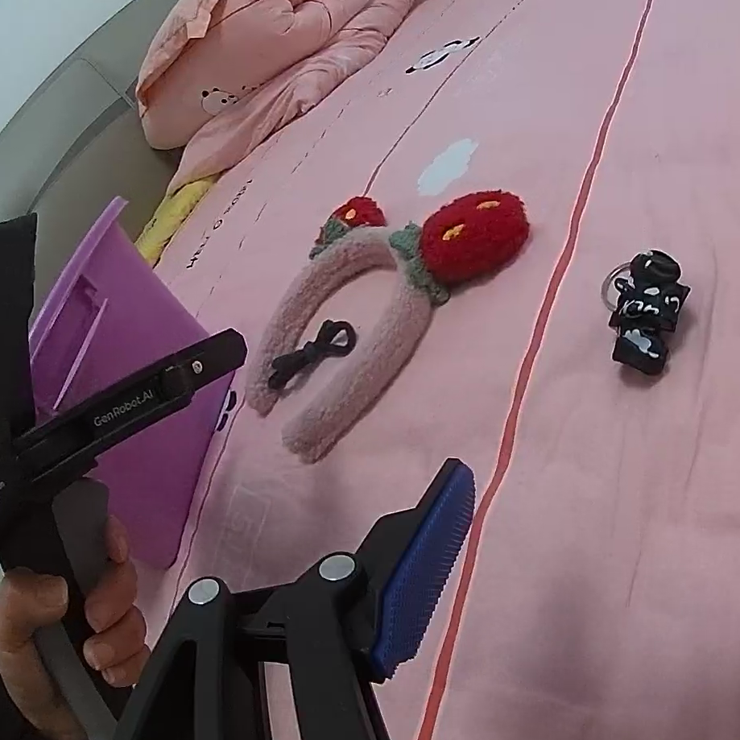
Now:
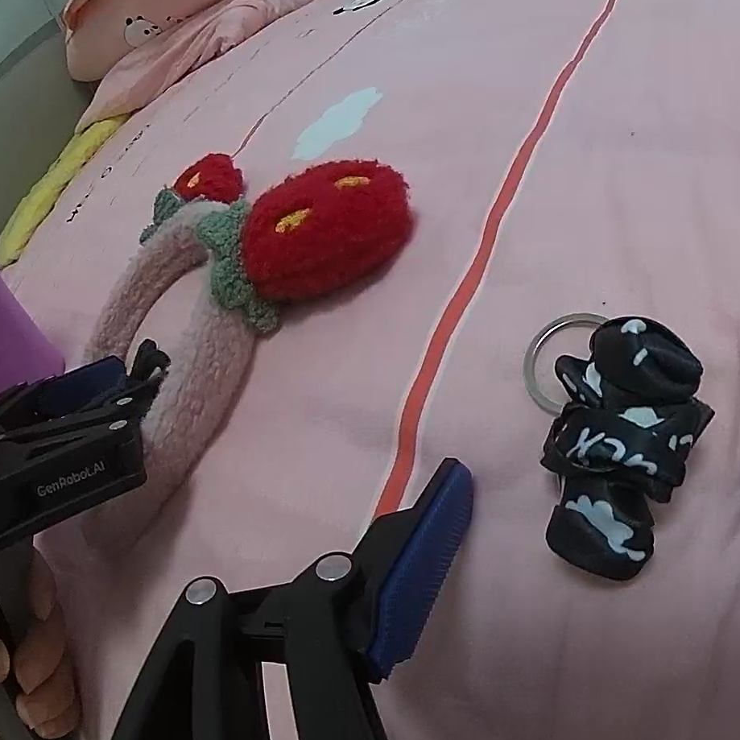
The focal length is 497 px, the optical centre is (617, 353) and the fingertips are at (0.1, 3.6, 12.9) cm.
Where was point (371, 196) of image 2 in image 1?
[501, 212]
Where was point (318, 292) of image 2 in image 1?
[474, 274]
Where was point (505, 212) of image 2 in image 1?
[581, 214]
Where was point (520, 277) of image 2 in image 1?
[594, 247]
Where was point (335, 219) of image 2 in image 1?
[481, 228]
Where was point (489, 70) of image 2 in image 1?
[555, 118]
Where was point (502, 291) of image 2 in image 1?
[583, 257]
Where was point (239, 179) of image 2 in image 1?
[381, 213]
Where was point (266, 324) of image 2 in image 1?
[441, 297]
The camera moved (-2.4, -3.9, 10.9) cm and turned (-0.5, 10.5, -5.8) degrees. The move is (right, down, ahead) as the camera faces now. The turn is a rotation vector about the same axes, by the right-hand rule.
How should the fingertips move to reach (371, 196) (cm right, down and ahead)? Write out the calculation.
Same point in image 1: (501, 212)
Lens distortion: too large to triangulate
Depth ≈ 14.5 cm
Right of the camera ≈ -8.2 cm
Down from the camera ≈ -5.2 cm
Offset = (right, down, depth) - fingertips = (-8.2, -5.2, 14.5) - (0.1, 3.6, 12.9) = (-8.3, -8.8, 1.6) cm
Would the fingertips close on that exact spot? no
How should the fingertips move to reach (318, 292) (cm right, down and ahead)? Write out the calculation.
Same point in image 1: (474, 274)
Lens distortion: too large to triangulate
Depth ≈ 14.7 cm
Right of the camera ≈ -10.3 cm
Down from the camera ≈ -2.1 cm
Offset = (right, down, depth) - fingertips = (-10.3, -2.1, 14.7) - (0.1, 3.6, 12.9) = (-10.4, -5.7, 1.8) cm
Would the fingertips close on that exact spot? no
